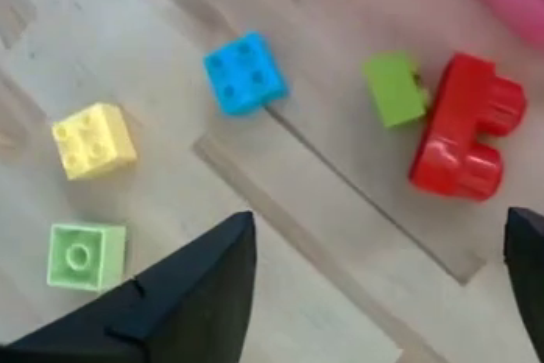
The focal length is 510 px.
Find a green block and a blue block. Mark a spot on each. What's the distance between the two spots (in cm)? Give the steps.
Green block: at (86, 257), depth: about 26.4 cm
Blue block: at (243, 72), depth: about 25.4 cm
Offset across the image: about 12.7 cm
Depth offset = 26.4 - 25.4 = 1.0 cm
Total distance = sqrt(offset across the image^2 + depth offset^2) = sqrt(12.7^2 + 1.0^2) = 12.7 cm
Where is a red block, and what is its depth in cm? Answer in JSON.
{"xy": [466, 123], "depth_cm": 22.2}
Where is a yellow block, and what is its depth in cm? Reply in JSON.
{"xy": [94, 142], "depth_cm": 26.6}
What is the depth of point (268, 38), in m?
0.274
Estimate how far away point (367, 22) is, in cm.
26.5
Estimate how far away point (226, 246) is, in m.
0.086
